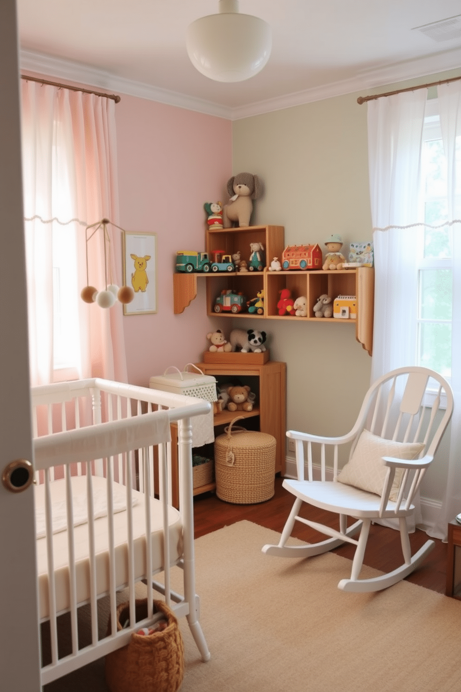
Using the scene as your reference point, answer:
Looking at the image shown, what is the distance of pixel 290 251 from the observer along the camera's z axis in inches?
148

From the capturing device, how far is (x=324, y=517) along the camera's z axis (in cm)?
345

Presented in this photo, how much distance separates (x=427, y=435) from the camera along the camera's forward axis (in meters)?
2.82

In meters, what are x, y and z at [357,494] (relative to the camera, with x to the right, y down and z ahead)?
(0.57, 0.67, 2.82)

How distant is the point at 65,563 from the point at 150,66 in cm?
257

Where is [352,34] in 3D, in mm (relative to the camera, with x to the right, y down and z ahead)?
(554, -1421, 2840)

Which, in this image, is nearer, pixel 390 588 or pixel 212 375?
pixel 390 588

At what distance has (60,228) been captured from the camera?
3227mm

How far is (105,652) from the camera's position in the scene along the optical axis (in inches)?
75.0

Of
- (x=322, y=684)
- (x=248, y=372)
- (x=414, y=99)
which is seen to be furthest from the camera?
(x=248, y=372)

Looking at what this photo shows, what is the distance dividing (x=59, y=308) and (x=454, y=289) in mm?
2024

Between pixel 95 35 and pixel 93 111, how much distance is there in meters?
0.48

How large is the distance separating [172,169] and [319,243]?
1.02 m

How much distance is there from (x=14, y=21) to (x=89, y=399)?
2392 mm

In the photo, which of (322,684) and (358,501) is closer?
(322,684)

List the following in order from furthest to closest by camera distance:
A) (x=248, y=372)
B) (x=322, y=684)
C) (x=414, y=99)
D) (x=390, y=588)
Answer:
(x=248, y=372) > (x=414, y=99) > (x=390, y=588) > (x=322, y=684)

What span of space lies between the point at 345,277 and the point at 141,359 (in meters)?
1.31

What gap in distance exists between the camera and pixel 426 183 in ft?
10.8

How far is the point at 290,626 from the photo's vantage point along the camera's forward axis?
239cm

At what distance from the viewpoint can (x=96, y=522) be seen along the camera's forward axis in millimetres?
2135

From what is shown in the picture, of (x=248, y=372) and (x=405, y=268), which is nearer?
(x=405, y=268)

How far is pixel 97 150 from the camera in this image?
3.29 metres

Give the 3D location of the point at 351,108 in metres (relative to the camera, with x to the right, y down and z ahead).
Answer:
(0.69, -1.36, 3.56)
